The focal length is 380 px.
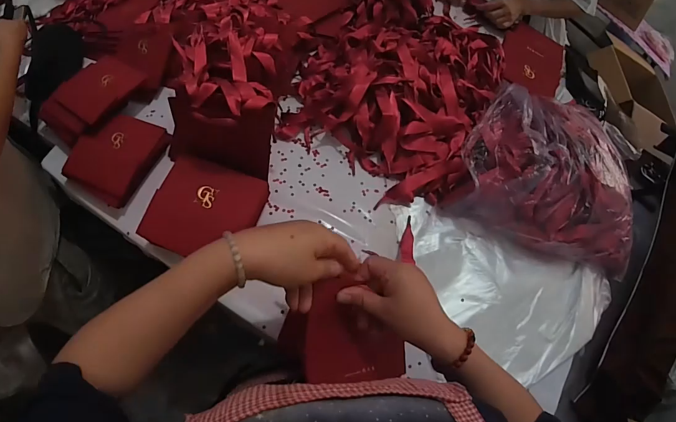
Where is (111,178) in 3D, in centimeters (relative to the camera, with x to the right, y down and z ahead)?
(-33.9, -5.1, 50.3)

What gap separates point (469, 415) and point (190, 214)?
1.365 ft

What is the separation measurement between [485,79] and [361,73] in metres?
0.25

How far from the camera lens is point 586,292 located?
1.807 ft

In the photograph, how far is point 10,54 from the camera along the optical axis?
34.0 cm

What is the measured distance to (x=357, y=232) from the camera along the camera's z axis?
56.9 centimetres

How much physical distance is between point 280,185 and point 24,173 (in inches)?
17.04

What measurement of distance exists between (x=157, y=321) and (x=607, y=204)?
672mm

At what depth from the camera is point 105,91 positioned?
0.55 metres

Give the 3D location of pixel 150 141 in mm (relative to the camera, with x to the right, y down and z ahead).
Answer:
(-290, -112, 542)

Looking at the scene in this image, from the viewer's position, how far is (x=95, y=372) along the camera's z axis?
0.25 metres

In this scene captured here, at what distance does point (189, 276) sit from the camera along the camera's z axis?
0.947 feet

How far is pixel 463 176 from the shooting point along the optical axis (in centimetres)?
55.3

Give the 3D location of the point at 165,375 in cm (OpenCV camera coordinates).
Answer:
(-50.4, 51.4, 100.5)

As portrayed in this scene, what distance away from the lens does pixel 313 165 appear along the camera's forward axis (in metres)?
0.61

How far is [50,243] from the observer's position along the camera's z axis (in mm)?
524

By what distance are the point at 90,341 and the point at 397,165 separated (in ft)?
1.64
